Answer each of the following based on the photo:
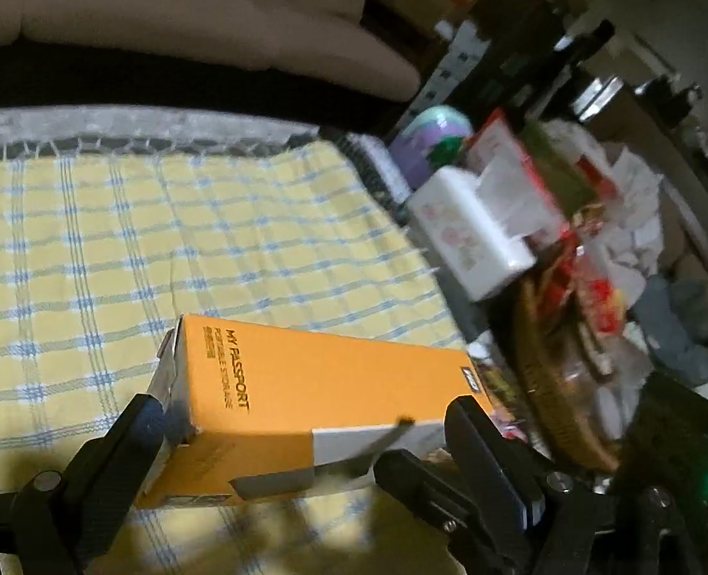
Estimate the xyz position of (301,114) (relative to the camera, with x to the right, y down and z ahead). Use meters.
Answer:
(-0.145, -0.512, 1.082)

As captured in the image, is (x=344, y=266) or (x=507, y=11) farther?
(x=507, y=11)

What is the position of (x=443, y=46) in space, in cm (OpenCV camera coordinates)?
(36.5, -90.3, 126.5)

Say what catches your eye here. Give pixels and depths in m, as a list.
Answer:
- yellow checked cloth (84,263): 0.234 m
- wicker basket (551,379): 0.404 m

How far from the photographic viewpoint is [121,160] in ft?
0.990

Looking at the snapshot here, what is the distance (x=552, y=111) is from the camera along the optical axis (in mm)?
2618

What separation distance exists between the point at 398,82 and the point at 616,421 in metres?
1.173

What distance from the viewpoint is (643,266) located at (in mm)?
1207

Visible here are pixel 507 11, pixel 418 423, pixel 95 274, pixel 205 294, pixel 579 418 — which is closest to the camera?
pixel 418 423

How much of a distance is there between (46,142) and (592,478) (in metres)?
0.716

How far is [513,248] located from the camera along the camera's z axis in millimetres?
467

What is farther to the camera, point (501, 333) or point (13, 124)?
point (501, 333)

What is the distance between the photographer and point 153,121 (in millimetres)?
363

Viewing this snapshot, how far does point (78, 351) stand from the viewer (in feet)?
0.657

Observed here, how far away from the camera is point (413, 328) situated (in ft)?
1.310

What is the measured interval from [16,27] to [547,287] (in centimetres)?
101.5

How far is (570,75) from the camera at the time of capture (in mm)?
2454

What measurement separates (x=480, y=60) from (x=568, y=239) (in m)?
1.806
